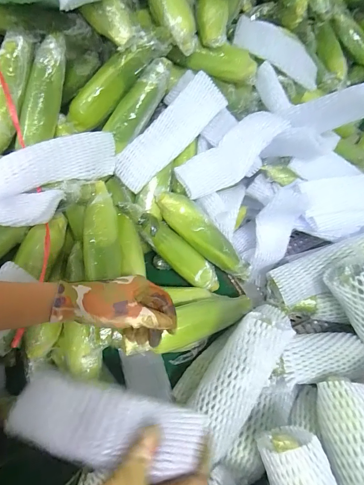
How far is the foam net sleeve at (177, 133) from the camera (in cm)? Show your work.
Edge pixels: (215, 86), (122, 182)
Real size ≈ 22.6 cm
Size in pixels = √((215 - 122)² + (182 - 86)²) = 134 px
Focal length ≈ 300 px
Distance = focal length · real size / size in pixels = 300 · 22.6 / 134 = 50.6 cm
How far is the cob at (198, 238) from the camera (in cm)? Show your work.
Edge pixels: (159, 194), (246, 276)
Real size ≈ 21.0 cm
Size in pixels = √((246 - 159)² + (276 - 194)²) = 120 px
Distance = focal length · real size / size in pixels = 300 · 21.0 / 120 = 52.5 cm
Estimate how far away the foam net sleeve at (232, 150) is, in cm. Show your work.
Edge pixels: (186, 193), (285, 119)
Real size ≈ 21.0 cm
Size in pixels = √((285 - 186)² + (193 - 119)²) = 124 px
Distance = focal length · real size / size in pixels = 300 · 21.0 / 124 = 50.8 cm
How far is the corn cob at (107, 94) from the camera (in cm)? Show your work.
Edge pixels: (141, 44), (69, 134)
Real size ≈ 19.1 cm
Size in pixels = √((141 - 69)² + (134 - 44)²) = 115 px
Distance = focal length · real size / size in pixels = 300 · 19.1 / 115 = 49.8 cm
